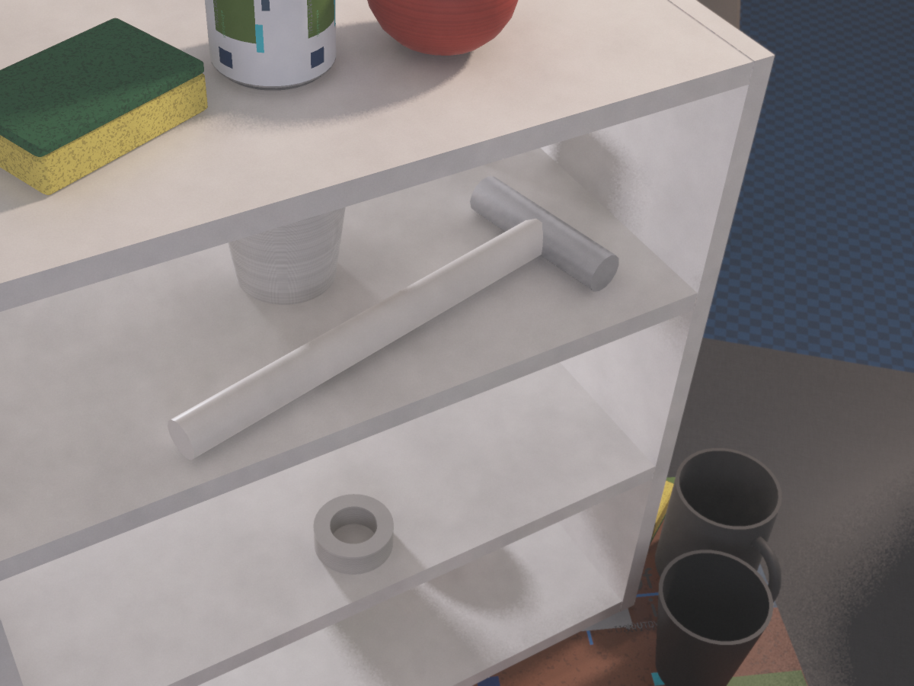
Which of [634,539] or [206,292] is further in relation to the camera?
[634,539]

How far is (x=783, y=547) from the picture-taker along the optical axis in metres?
1.101

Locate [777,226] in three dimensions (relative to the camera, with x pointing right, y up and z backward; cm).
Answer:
(63.4, 23.0, -245.6)

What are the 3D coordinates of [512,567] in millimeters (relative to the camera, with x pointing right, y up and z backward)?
(47, -190, -1050)

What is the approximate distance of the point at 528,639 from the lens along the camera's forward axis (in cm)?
99.9

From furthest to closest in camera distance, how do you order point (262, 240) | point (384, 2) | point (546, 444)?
1. point (546, 444)
2. point (262, 240)
3. point (384, 2)

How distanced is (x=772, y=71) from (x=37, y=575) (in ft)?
8.016

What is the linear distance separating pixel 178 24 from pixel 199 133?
0.108 meters

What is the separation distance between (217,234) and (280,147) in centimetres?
6.4

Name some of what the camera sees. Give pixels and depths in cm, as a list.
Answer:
- sponge (93, 102): 57.2 cm
- cup (710, 611): 100.4 cm

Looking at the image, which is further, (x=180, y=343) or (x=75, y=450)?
(x=180, y=343)

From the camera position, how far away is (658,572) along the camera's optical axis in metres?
1.071

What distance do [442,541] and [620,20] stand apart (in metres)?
0.367

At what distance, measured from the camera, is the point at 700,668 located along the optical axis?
37.08 inches

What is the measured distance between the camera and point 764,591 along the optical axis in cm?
94.9

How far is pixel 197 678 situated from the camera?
77.6 cm

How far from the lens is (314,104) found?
24.83 inches

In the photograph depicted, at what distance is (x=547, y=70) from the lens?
2.190ft
